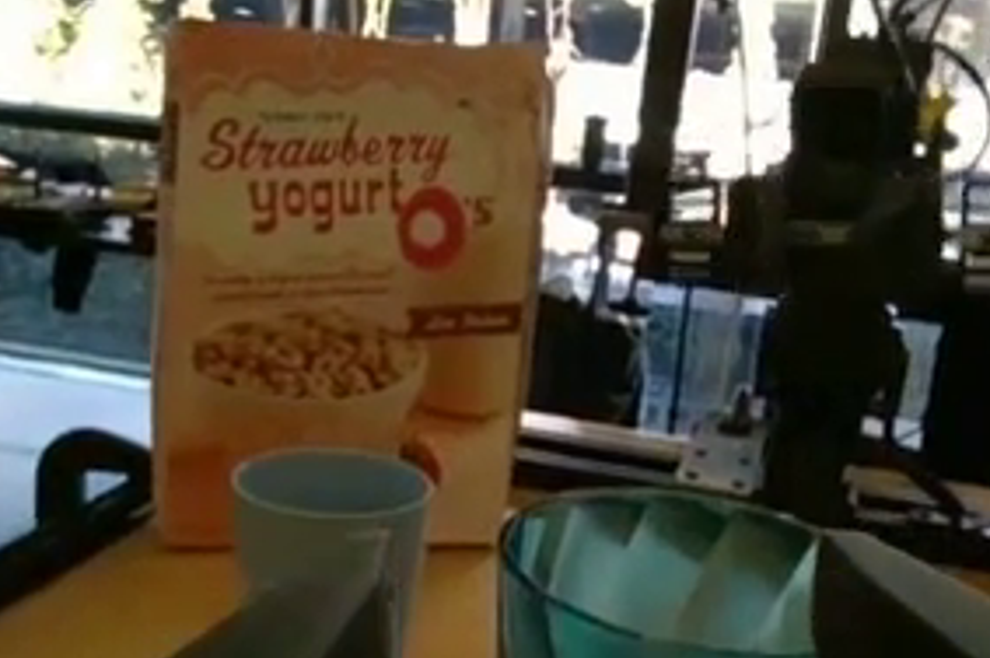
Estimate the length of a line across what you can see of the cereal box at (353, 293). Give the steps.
Actual size ≈ 19.9 cm
Opposite edges: (157, 281), (531, 305)
Apparent size = √((531 - 157)² + (305 - 281)²) = 375 px
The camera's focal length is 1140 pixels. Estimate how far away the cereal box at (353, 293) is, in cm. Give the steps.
Depth = focal length · actual size / apparent size = 1140 · 19.9 / 375 = 60.5 cm
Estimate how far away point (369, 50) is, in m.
0.58
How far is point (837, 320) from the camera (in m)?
0.66
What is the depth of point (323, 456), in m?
0.47
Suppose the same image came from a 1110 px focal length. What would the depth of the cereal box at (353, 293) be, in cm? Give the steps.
Depth = focal length · actual size / apparent size = 1110 · 19.9 / 375 = 58.9 cm
